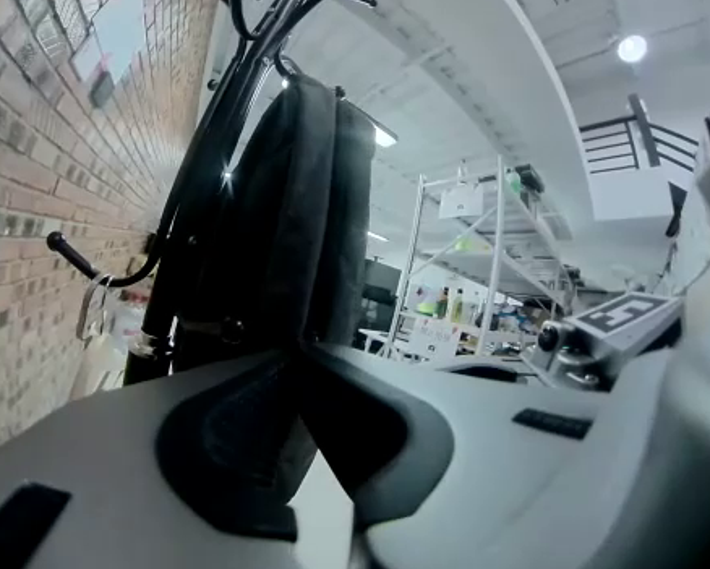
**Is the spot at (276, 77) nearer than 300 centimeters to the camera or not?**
yes

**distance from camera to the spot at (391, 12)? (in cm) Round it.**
106 centimeters.

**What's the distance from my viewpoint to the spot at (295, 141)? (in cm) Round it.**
About 15 centimeters.

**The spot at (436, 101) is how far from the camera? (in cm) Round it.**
Close to 187 centimeters.

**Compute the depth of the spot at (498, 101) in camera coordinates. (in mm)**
1713 millimeters or so.

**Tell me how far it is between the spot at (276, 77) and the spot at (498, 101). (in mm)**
~2063 millimeters

